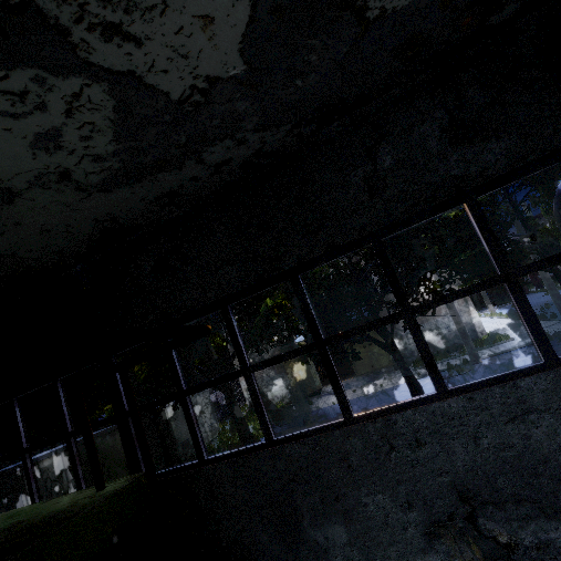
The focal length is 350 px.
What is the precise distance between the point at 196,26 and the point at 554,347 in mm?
19788

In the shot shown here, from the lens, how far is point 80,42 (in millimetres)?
2947

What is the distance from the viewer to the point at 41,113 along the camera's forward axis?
3.41 meters

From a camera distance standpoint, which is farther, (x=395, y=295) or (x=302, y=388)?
(x=302, y=388)

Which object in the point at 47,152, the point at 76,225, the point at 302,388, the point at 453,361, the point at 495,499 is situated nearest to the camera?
the point at 47,152

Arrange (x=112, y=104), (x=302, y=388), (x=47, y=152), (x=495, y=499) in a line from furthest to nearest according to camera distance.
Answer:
(x=302, y=388) → (x=495, y=499) → (x=47, y=152) → (x=112, y=104)

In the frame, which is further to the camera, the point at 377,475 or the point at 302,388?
the point at 302,388

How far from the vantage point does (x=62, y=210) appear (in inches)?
197

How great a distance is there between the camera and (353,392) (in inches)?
914

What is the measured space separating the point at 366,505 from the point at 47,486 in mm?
13721

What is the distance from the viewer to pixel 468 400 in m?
4.73

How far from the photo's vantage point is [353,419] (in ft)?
16.9

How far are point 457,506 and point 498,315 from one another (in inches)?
1441

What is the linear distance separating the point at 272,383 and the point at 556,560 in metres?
25.4

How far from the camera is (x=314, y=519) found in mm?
5132

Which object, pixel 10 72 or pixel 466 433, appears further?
pixel 466 433

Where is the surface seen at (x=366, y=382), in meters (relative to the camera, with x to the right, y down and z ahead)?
(6.02, 7.24, 25.22)

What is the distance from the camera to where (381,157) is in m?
5.33

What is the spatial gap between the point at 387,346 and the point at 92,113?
9582mm

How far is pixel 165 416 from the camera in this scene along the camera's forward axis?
20600mm

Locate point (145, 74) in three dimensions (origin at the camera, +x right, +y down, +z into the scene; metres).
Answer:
(-1.34, -2.02, 3.48)

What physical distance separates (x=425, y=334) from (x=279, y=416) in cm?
1210

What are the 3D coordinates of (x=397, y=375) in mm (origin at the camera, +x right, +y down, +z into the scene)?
(7721, 6382, 23897)
